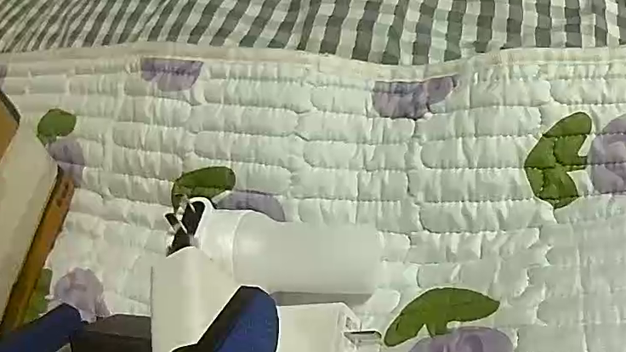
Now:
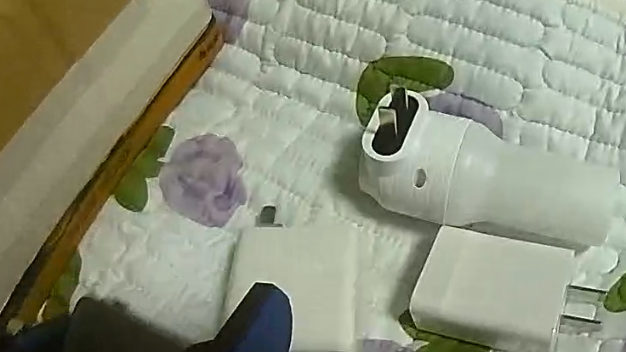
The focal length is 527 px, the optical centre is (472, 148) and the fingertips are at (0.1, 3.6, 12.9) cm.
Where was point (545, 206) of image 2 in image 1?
[312, 270]
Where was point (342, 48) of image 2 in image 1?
[153, 173]
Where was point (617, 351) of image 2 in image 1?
out of view
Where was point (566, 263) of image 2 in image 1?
[338, 315]
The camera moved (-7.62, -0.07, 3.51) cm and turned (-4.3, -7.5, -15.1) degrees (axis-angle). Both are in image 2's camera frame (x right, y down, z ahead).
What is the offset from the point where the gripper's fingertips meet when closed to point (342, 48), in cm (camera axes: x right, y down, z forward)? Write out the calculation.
In image 1: (153, 173)
Lens distortion: too large to triangulate
Depth ≈ 23.5 cm
Right of the camera ≈ -6.0 cm
Down from the camera ≈ -4.7 cm
From the fingertips = (right, down, depth) - fingertips = (-6.0, -4.7, 23.5) - (0.1, 3.6, 12.9) = (-6.1, -8.3, 10.6) cm
Between the fingers? no
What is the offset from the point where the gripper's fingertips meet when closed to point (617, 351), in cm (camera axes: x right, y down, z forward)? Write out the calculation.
In image 1: out of view, so can't triangulate
Depth ≈ 17.1 cm
Right of the camera ≈ 5.1 cm
Down from the camera ≈ 7.2 cm
From the fingertips = (right, down, depth) - fingertips = (5.1, 7.2, 17.1) - (0.1, 3.6, 12.9) = (5.0, 3.6, 4.2) cm
Between the fingers? no
